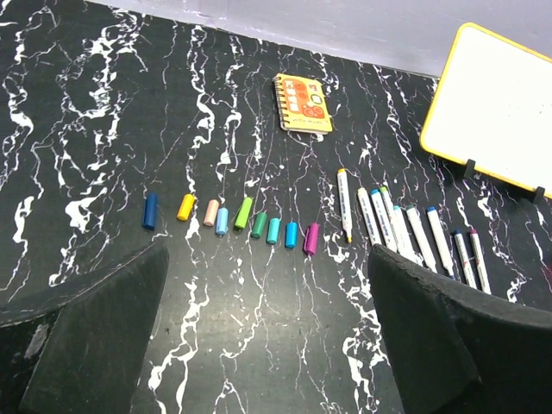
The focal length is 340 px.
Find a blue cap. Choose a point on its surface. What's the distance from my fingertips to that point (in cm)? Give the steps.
Where the fingertips would meet: at (265, 252), depth ≈ 14.9 cm
Blue cap: at (291, 226), depth ≈ 43.1 cm
Forward = object depth - fingertip depth = 43.1 - 14.9 = 28.2 cm
Right of the fingertips ≈ 3.0 cm
Down from the fingertips ≈ 0.3 cm
Distance = sqrt(forward^2 + right^2 + down^2) = sqrt(28.2^2 + 3.0^2 + 0.3^2) = 28.4 cm
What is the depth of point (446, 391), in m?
0.082
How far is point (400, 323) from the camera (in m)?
0.111
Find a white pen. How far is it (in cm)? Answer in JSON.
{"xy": [432, 213], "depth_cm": 51.2}
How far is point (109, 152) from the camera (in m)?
0.412
